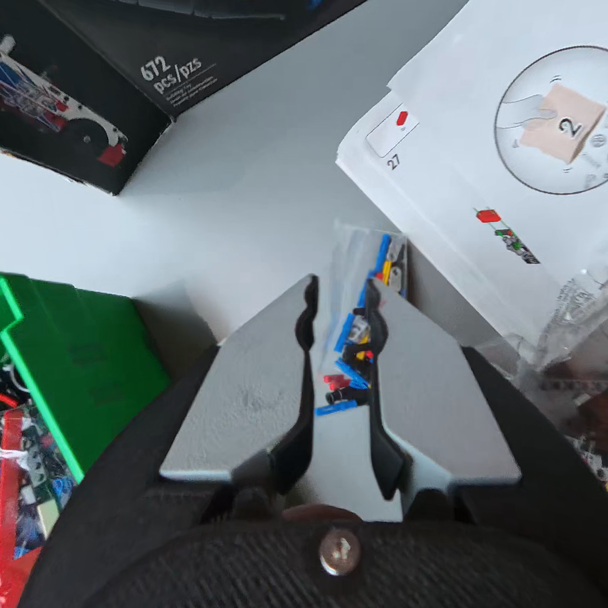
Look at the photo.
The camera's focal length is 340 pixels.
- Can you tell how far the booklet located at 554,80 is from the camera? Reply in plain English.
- The camera sees the booklet located at 554,80 at a depth of 19.4 cm.
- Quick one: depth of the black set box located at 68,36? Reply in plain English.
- From the lens, the black set box located at 68,36 is about 17.7 cm away.
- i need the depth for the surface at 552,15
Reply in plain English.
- Measured from the camera, the surface at 552,15 is 18.8 cm away.
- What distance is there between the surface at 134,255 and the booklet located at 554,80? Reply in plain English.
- Going straight from the surface at 134,255 to the booklet located at 554,80 covers 29.7 cm.
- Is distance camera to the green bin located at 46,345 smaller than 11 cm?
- no
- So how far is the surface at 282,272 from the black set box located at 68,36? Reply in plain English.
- The actual distance between the surface at 282,272 and the black set box located at 68,36 is close to 15.2 cm.
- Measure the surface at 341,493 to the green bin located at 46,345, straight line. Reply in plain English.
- The 3D distance between the surface at 341,493 and the green bin located at 46,345 comes to 18.9 cm.
